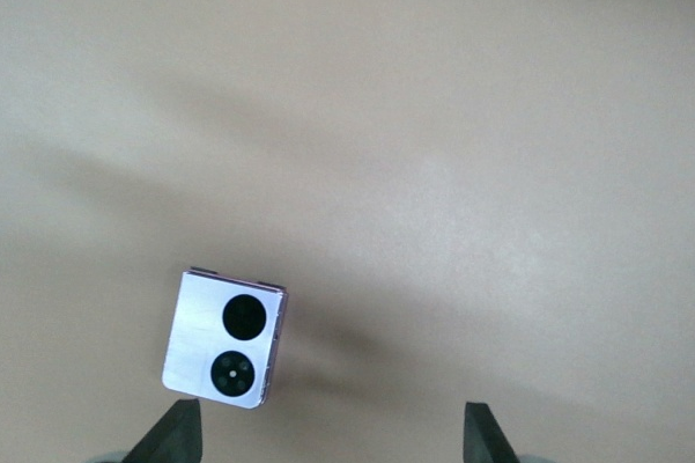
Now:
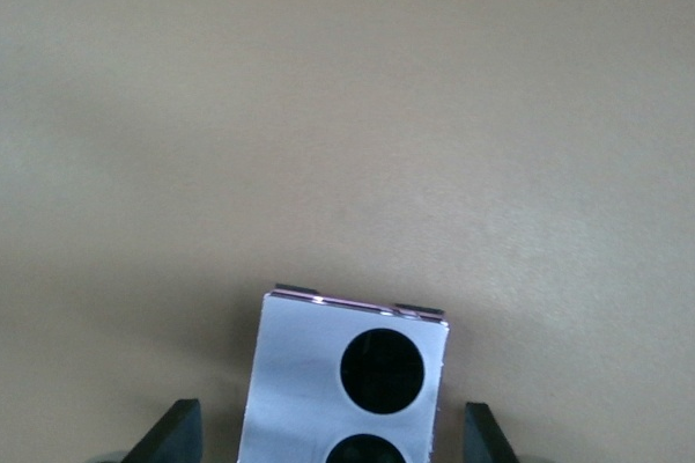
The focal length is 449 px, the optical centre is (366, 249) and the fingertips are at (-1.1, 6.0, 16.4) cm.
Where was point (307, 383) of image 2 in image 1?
[204, 322]
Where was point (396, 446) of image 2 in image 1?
[248, 358]
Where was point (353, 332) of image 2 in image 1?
[230, 296]
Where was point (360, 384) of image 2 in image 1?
[232, 324]
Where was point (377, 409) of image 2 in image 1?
[240, 337]
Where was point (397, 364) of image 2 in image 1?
[252, 314]
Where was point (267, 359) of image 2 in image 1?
[183, 308]
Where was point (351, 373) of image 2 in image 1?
[228, 318]
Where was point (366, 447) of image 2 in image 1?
[233, 358]
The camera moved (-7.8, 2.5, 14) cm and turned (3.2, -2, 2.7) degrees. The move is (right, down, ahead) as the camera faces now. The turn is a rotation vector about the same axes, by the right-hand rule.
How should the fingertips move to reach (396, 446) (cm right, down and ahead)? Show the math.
In image 1: (248, 358)
Lens distortion: small
Corrected for the turn = (248, 358) rotated by (-3.2, 2, -2.7) degrees = (269, 389)
Disparity in x = 269 - 396 = -127 px
Pixels from centre = 269 - 366 = -97 px
Depth = (focal length · move right - pixels from centre · move ahead) / disparity = (449 · (-7.8) - (-97) · 14) / (-127) = (-3502.2 - (-1358)) / (-127) = -2144.2 / (-127) = 16.9 cm
Right of the camera = (x - centre x) · depth / focal length = (396 - 366) · 16.9 / 449 = 1.1 cm
Down from the camera = (y - centre y) · depth / focal length = (446 - 249) · 16.9 / 449 = 7.4 cm
Offset = (right, down, depth) - fingertips = (1.1, 7.4, 16.9) - (-1.1, 6.0, 16.4) = (2.2, 1.4, 0.5) cm
If I closed now, would that point be between the fingertips? maybe
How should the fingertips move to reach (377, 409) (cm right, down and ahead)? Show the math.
In image 1: (240, 337)
Lens distortion: small
Corrected for the turn = (240, 337) rotated by (-3.2, 2, -2.7) degrees = (260, 368)
Disparity in x = 260 - 377 = -117 px
Pixels from centre = 260 - 366 = -106 px
Depth = (focal length · move right - pixels from centre · move ahead) / disparity = (449 · (-7.8) - (-106) · 14) / (-117) = (-3502.2 - (-1484)) / (-117) = -2018.2 / (-117) = 17.2 cm
Right of the camera = (x - centre x) · depth / focal length = (377 - 366) · 17.2 / 449 = 0.4 cm
Down from the camera = (y - centre y) · depth / focal length = (409 - 249) · 17.2 / 449 = 6.1 cm
Offset = (right, down, depth) - fingertips = (0.4, 6.1, 17.2) - (-1.1, 6.0, 16.4) = (1.5, 0.1, 0.8) cm
If I closed now, would that point be between the fingertips? maybe
